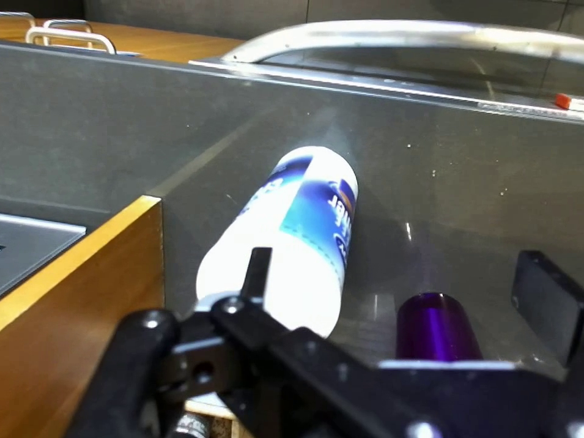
| depth offset the spot at (21, 245) relative to the spot at (186, 354) | 31.1 cm |
| distance between the spot at (248, 51) and the spot at (238, 238) | 28.1 cm |
| the purple tumbler depth value | 36.9 cm |
| wooden panel (x, y) | (98, 293) |
